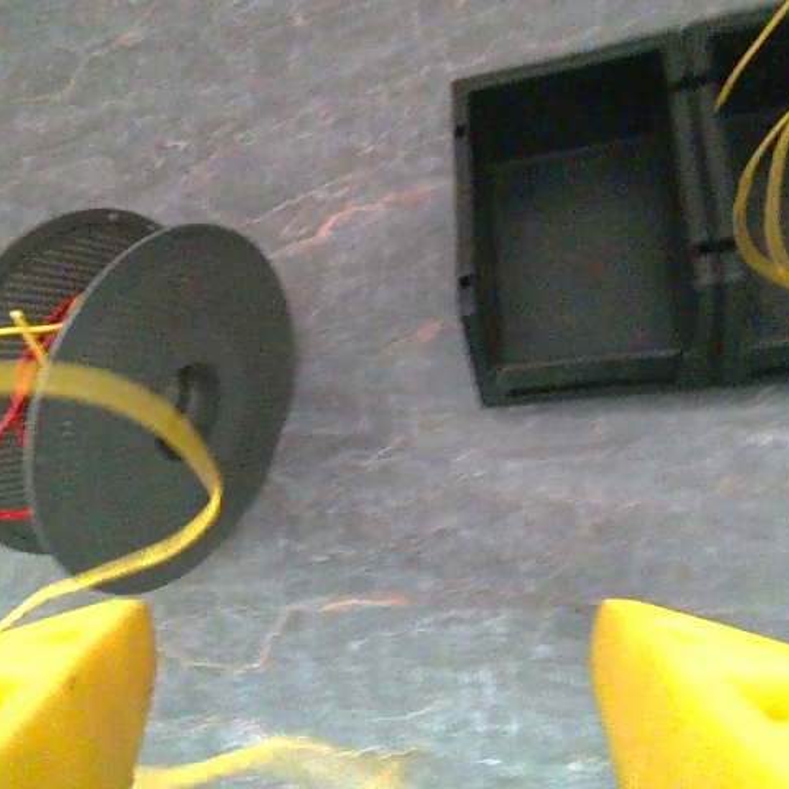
Which way should the spool seen at (179, 311) slide to get farther from the centre of the photo, right or left?

left

To approach the spool seen at (179, 311) from its side facing toward the gripper, should you come in from the right or left, in the camera's view?

right

